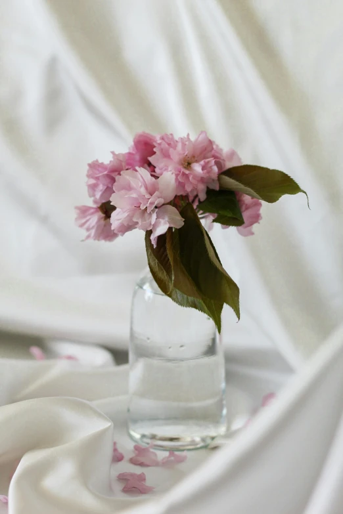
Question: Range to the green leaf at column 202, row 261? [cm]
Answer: 76.2

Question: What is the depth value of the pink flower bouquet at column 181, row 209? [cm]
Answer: 78.5

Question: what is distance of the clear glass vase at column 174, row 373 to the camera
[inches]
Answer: 33.8

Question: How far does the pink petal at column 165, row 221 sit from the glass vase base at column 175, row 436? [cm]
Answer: 20.4

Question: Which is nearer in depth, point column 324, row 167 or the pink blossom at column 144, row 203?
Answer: pink blossom at column 144, row 203

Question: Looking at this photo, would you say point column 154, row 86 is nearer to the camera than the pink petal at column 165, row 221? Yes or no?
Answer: No

